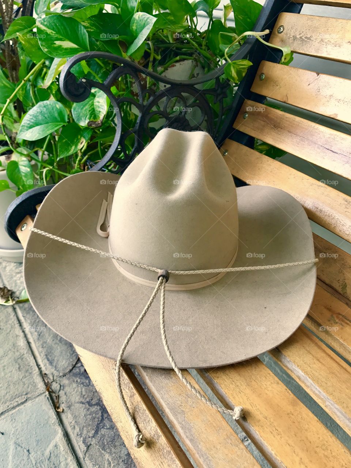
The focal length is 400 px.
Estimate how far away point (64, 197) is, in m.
0.554
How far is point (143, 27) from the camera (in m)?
0.557
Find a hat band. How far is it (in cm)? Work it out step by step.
Location: (172, 286)
Endpoints: (119, 271), (222, 277)
Apparent size = √((222 − 119)² + (277 − 271)²) = 103 px
True size ≈ 12.7 cm
Depth = focal length × true size / apparent size = 400 × 12.7 / 103 = 49.3 cm
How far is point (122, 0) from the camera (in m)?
0.573
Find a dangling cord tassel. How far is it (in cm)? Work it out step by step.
Location: (118, 363)
Endpoints: (134, 445), (159, 278)
Apparent size = √((159 − 134)² + (445 − 278)²) = 169 px
True size ≈ 18.2 cm
Depth = focal length × true size / apparent size = 400 × 18.2 / 169 = 43.1 cm
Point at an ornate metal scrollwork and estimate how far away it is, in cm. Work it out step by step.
Location: (152, 102)
Endpoints: (67, 98), (231, 99)
Apparent size = √((231 − 67)² + (99 − 98)²) = 164 px
True size ≈ 27.2 cm
Depth = focal length × true size / apparent size = 400 × 27.2 / 164 = 66.3 cm
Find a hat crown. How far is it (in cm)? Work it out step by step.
Location: (176, 208)
Endpoints: (169, 282), (187, 133)
Apparent size = √((187 − 169)² + (282 − 133)²) = 150 px
True size ≈ 17.4 cm
Depth = focal length × true size / apparent size = 400 × 17.4 / 150 = 46.4 cm
